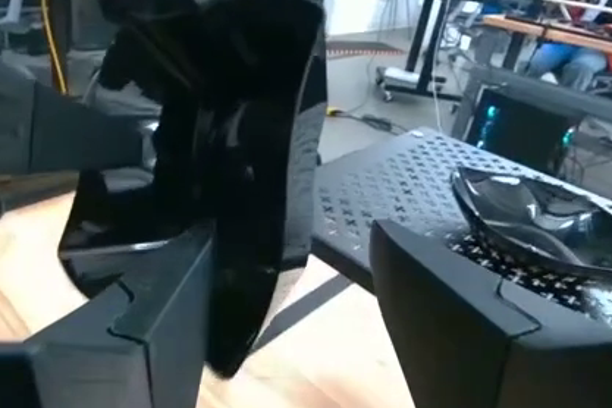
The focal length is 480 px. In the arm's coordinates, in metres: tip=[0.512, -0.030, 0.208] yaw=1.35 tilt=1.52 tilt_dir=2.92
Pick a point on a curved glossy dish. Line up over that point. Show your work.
Curved glossy dish: pixel (534, 220)
Going straight down, the gripper lands at: (306, 241)
Offset right in the picture ≈ 0.136 m
Offset up in the picture ≈ 0.121 m
Picture right, in the arm's axes = (cos(yaw), sin(yaw)) = (cos(1.35), sin(1.35)) = (0.219, 0.976)
Picture up, in the arm's axes = (-sin(yaw), cos(yaw)) = (-0.976, 0.219)
Move = offset right * picture right + offset up * picture up = 0.136 * (0.219, 0.976) + 0.121 * (-0.976, 0.219) = (-0.088, 0.159) m
Target = tip + move = (0.512, -0.030) + (-0.088, 0.159) = (0.424, 0.129) m
Distance to move = sqrt((-0.088)^2 + 0.159^2) = 0.182 m
Already lined up (within 0.02 m)? 0.182 >= 0.02, so no
